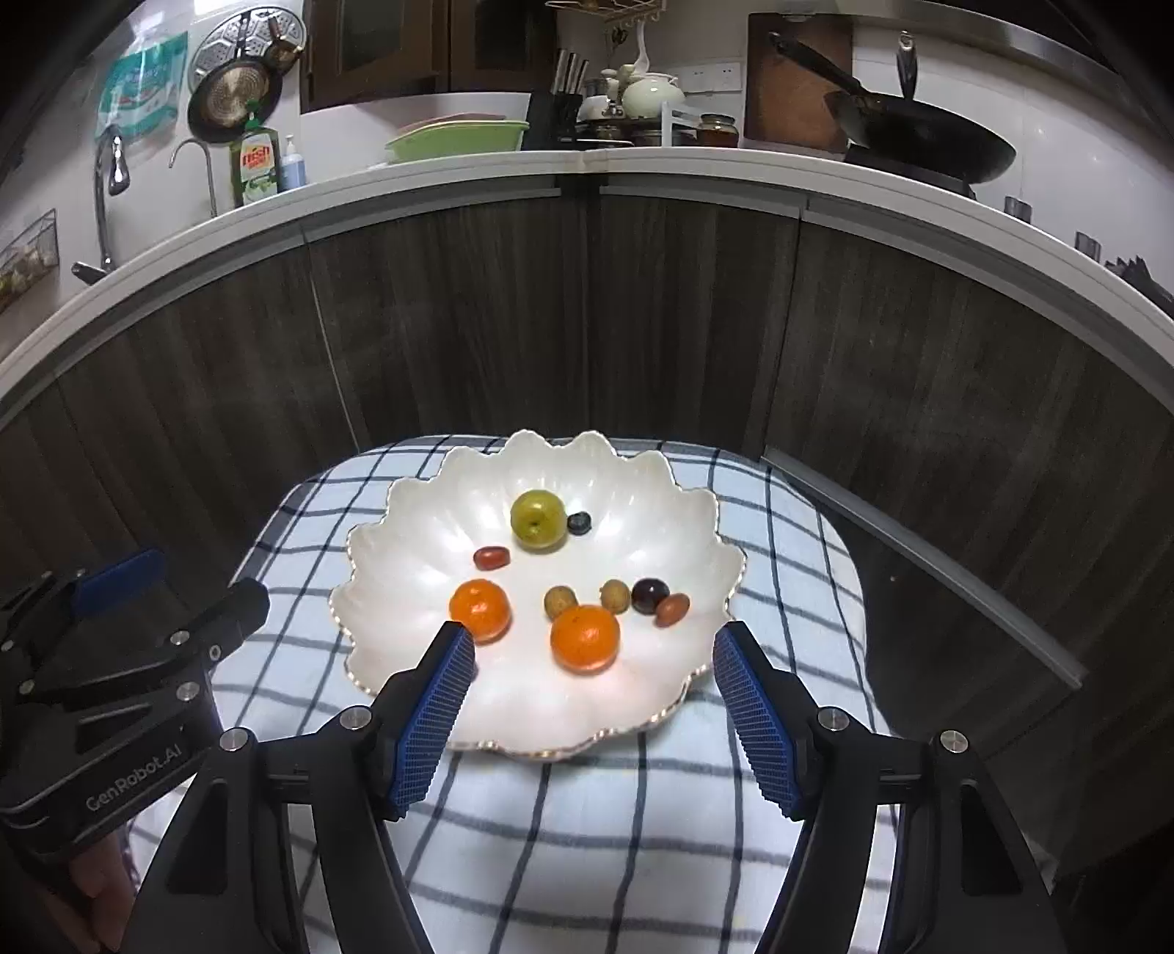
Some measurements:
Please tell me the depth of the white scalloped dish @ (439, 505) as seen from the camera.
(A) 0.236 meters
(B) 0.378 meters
B
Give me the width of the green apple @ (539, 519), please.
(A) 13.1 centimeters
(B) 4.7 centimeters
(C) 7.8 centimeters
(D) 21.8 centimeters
B
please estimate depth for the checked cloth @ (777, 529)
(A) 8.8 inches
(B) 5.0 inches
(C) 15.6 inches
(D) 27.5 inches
C
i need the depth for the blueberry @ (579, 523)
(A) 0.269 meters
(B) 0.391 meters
B
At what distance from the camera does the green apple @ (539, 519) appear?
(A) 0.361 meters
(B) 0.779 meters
A
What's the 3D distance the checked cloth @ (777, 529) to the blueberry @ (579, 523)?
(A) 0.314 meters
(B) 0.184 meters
B
